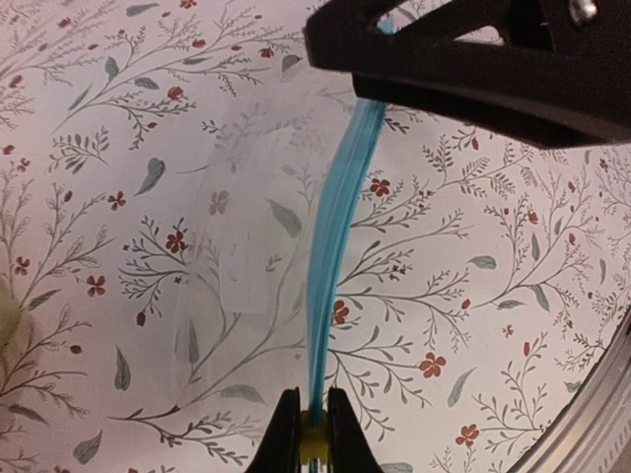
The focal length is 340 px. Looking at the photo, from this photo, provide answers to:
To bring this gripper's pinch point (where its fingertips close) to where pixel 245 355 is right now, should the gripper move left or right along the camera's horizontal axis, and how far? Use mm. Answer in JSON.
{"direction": "left", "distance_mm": 38}

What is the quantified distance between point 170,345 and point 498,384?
8.68 inches

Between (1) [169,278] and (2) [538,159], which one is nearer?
(1) [169,278]

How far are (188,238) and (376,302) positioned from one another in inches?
4.69

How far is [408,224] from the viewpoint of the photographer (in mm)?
218

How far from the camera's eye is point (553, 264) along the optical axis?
0.770ft

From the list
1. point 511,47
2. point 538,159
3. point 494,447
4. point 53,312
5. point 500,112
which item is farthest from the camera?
point 538,159

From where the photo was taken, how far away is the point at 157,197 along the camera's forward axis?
0.193 metres

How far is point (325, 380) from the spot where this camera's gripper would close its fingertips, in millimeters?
99

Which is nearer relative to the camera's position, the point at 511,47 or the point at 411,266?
the point at 511,47

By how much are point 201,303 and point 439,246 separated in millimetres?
157

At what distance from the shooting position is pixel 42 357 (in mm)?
153

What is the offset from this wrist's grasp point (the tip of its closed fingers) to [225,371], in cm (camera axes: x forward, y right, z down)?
(8.1, -4.9, 2.7)

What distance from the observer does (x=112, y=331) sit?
0.550ft

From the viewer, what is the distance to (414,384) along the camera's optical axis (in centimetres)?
19.0

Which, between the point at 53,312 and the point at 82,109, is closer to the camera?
the point at 53,312

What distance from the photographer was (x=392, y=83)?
107mm

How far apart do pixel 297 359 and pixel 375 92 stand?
0.478 ft

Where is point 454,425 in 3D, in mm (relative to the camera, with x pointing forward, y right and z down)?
(186, 95, 130)

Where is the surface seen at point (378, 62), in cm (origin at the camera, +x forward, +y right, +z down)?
(6.8, 1.5, -3.8)

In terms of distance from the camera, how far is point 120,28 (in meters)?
0.223

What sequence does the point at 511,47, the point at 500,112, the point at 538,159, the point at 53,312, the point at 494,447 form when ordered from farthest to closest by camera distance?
the point at 538,159 > the point at 494,447 > the point at 53,312 > the point at 500,112 > the point at 511,47

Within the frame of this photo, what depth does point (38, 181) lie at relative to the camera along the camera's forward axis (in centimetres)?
18.0

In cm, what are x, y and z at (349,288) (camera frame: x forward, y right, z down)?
(20.0, 2.2, 3.4)

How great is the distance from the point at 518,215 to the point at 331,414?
23.7cm

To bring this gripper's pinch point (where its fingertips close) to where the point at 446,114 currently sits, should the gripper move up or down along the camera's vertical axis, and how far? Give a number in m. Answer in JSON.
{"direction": "up", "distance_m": 0.091}

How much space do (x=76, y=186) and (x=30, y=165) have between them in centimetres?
5.1
